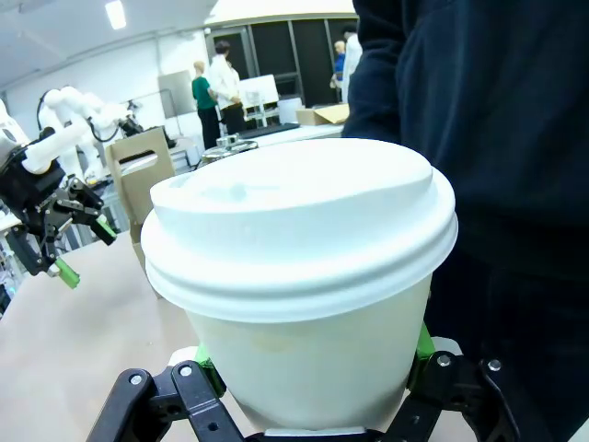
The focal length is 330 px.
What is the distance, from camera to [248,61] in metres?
5.868

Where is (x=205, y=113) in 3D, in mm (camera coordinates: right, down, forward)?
(-1210, -1562, 4289)

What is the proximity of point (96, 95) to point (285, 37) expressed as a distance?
12.517 ft

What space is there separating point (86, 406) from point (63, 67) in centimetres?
658.9

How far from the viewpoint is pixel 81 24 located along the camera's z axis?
3105 millimetres

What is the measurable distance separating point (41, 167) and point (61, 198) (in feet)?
0.267

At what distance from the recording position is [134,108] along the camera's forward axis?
5.267 m

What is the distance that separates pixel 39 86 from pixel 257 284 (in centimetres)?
687.7

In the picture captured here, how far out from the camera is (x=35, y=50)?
125.01 inches

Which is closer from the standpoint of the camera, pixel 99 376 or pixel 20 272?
pixel 99 376

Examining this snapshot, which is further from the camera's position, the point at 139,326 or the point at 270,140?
the point at 270,140

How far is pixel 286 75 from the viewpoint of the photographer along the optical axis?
623.9cm

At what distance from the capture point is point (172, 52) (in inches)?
207.95

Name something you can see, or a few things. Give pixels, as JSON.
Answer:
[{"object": "cup", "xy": [304, 275]}]

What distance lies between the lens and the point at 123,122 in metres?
1.836

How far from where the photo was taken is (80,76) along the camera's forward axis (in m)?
4.733

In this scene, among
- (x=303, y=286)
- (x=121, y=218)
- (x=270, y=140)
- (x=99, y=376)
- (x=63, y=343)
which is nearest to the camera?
(x=303, y=286)

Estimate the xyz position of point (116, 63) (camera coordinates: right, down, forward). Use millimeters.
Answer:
(-3210, -2962, 4943)
